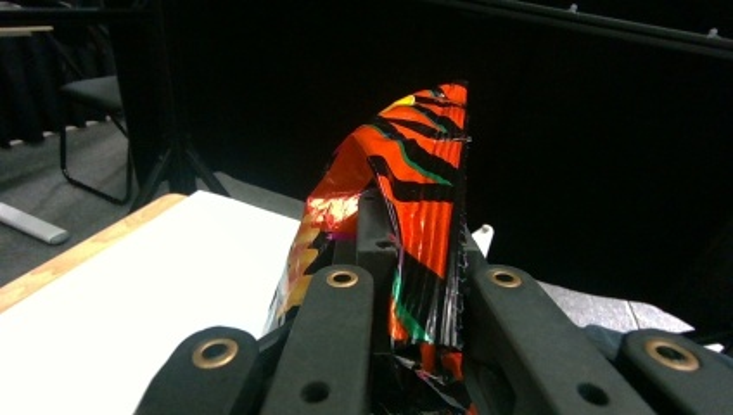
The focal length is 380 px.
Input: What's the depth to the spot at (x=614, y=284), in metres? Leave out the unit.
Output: 1.326
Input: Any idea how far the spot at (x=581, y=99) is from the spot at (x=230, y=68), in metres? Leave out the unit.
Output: 1.172
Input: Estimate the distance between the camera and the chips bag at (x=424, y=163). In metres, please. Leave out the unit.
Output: 0.102
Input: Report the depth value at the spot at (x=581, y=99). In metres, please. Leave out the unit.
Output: 1.074
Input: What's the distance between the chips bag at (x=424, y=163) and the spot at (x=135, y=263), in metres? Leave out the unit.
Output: 0.502
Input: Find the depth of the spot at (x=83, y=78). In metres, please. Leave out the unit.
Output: 1.986
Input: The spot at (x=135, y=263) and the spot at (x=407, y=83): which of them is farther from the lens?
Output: spot at (x=407, y=83)
